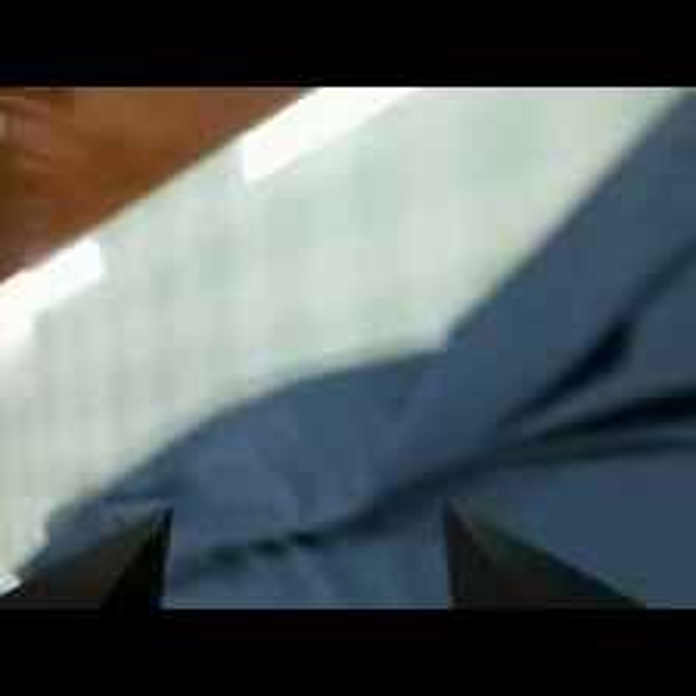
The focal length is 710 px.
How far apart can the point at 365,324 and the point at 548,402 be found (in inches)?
4.59

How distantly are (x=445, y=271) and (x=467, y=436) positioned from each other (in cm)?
8.2

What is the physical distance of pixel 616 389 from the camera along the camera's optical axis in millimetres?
291

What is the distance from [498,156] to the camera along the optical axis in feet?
1.082

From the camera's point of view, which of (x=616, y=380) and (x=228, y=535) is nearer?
(x=616, y=380)

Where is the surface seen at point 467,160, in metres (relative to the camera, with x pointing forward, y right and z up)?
(0.342, 0.079, 0.109)

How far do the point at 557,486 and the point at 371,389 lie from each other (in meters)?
0.117

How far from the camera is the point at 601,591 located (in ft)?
0.458

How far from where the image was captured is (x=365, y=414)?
398mm

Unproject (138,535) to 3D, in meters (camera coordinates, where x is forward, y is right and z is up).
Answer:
(0.169, -0.039, -0.036)

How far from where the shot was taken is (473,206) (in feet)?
1.119

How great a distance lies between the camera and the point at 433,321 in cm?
36.0

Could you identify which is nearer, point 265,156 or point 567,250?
point 567,250

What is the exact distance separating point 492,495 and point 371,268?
13.8 cm

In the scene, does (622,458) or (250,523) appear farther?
(250,523)

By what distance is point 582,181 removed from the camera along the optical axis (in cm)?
30.1

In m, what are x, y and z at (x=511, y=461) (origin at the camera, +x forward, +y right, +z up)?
(0.331, 0.097, -0.035)

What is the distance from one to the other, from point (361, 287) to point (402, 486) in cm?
11.2

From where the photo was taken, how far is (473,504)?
34.7 cm

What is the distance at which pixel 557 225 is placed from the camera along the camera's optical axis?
310 millimetres

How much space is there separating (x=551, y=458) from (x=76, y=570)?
0.752 ft
